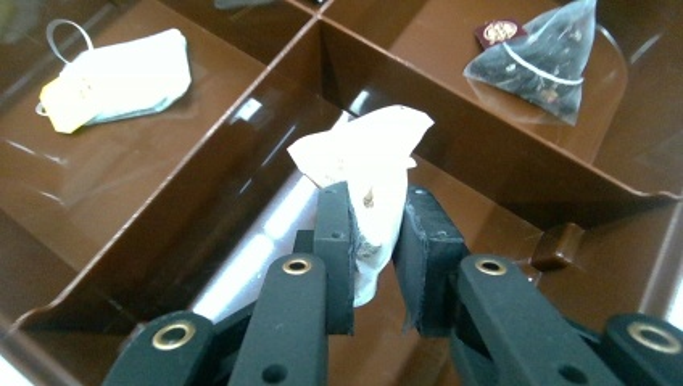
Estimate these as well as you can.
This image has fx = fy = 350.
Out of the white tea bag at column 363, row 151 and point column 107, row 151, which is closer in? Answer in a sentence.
I'd say the white tea bag at column 363, row 151.

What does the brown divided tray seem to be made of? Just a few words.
Shiny brown plastic

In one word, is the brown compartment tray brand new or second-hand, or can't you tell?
Unknown

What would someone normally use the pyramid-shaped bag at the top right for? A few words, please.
Brewing a drink like tea

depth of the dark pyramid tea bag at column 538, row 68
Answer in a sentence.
It's about 15.5 cm away.

